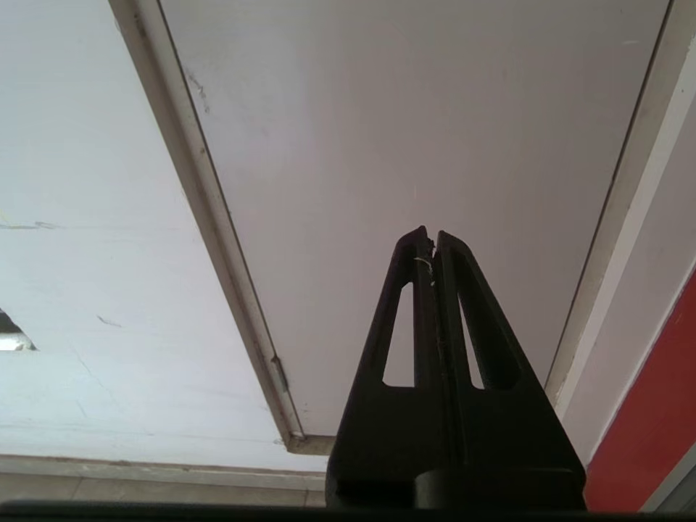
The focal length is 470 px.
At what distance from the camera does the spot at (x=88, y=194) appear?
Approx. 64.2 cm.
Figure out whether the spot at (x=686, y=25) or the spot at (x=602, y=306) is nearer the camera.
The spot at (x=686, y=25).
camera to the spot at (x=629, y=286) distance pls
Approx. 61.0 cm.
